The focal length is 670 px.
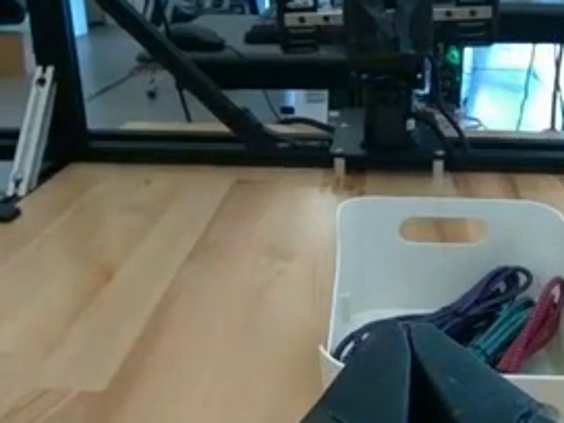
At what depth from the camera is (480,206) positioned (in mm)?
421

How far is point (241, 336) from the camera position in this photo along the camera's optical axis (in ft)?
1.433

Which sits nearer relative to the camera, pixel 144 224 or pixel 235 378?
pixel 235 378

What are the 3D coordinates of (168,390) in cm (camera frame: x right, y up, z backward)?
(-6.3, -10.3, -38.9)

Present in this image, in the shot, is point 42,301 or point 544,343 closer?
point 544,343

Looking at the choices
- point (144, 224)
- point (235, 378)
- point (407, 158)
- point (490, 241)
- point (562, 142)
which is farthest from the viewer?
point (562, 142)

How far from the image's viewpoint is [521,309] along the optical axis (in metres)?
0.374

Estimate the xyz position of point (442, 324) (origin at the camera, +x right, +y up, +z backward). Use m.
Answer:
(0.089, -0.063, -0.364)

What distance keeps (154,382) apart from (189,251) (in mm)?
176

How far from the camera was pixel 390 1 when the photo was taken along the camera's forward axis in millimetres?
533

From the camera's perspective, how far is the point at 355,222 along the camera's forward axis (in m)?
0.439

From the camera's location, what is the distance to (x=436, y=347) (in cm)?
9.2

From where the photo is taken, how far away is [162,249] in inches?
22.23

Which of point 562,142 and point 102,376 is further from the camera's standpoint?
point 562,142

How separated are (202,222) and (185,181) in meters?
0.113

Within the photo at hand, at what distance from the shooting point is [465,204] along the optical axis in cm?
42.1

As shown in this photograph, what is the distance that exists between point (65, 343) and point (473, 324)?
254 mm

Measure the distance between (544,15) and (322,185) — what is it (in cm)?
61.0

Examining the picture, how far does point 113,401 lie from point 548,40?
964mm

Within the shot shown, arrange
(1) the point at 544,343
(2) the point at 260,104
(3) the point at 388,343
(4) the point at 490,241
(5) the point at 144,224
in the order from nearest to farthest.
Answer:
(3) the point at 388,343
(1) the point at 544,343
(4) the point at 490,241
(5) the point at 144,224
(2) the point at 260,104

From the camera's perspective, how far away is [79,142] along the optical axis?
78.2 cm

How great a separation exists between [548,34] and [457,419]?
1.136m

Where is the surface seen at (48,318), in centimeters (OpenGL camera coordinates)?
(-15.5, -7.2, -46.7)
